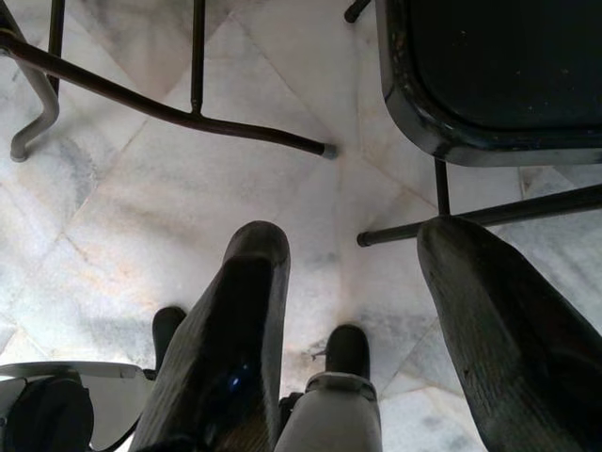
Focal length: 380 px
What's the difference between how far the surface at <365, 84> is and how far the surface at <55, 58> is from the camera in centimetres?

The gap is 25.1 cm.

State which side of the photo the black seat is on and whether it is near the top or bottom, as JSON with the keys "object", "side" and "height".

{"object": "black seat", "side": "right", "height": "top"}

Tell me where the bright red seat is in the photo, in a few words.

The seat is black, at top right.

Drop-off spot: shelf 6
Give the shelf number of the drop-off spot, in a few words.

Shelf 6

Tell me: the surface at <87, 407> or the surface at <151, 72>, which is nearer the camera?

The surface at <87, 407> is closer to the camera.

Is the surface at <564, 114> nearer to the point the photo was taken from than the surface at <334, 54>?

Yes.

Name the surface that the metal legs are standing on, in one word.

Floor

